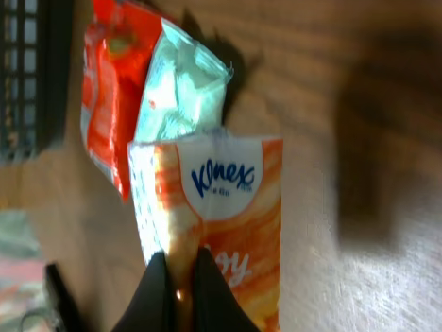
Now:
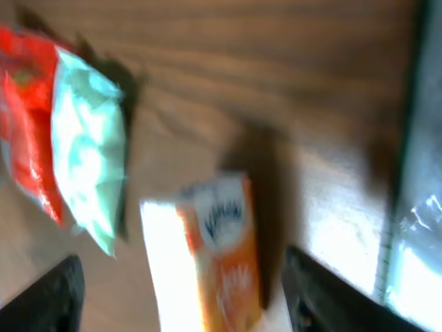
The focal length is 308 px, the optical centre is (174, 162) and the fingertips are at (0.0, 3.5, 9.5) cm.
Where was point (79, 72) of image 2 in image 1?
[184, 47]
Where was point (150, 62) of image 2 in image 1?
[270, 45]
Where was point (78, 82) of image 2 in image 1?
[182, 58]
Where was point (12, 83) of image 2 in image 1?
[108, 52]
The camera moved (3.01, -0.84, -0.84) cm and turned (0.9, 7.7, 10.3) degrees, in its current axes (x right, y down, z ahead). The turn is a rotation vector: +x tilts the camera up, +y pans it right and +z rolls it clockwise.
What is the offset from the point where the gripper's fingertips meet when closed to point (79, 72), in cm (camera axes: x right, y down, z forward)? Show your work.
Match in image 1: (184, 47)
Lens distortion: small
Without the rotation = (184, 47) rotated by (-0.9, -7.7, -10.3) degrees = (122, 55)
Disparity in x = 122 - 79 = 43 px
Pixels from centre = 122 - 174 = -52 px
Depth = (focal length * move right - pixels from centre * move ahead) / disparity = (308 * 3.01 - (-52) * (-0.84)) / 43 = (927.08 - 43.68) / 43 = 883.4 / 43 = 20.5 cm
Right of the camera = (x - centre x) * depth / focal length = (79 - 174) * 20.5 / 308 = -6.3 cm
Down from the camera = (y - centre y) * depth / focal length = (72 - 162) * 20.5 / 308 = -6.0 cm
Offset = (right, down, depth) - fingertips = (-6.3, -6.0, 20.5) - (0.0, 3.5, 9.5) = (-6.3, -9.5, 11.0) cm
Between the fingers? no
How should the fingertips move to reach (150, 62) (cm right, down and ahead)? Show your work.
Match in image 1: (270, 45)
Lens distortion: small
Without the rotation = (270, 45) rotated by (-0.9, -7.7, -10.3) degrees = (205, 42)
Disparity in x = 205 - 150 = 55 px
Pixels from centre = 205 - 174 = 31 px
Depth = (focal length * move right - pixels from centre * move ahead) / disparity = (308 * 3.01 - 31 * (-0.84)) / 55 = (927.08 - (-26.04)) / 55 = 953.12 / 55 = 17.3 cm
Right of the camera = (x - centre x) * depth / focal length = (150 - 174) * 17.3 / 308 = -1.3 cm
Down from the camera = (y - centre y) * depth / focal length = (62 - 162) * 17.3 / 308 = -5.6 cm
Offset = (right, down, depth) - fingertips = (-1.3, -5.6, 17.3) - (0.0, 3.5, 9.5) = (-1.3, -9.1, 7.8) cm
Between the fingers? no
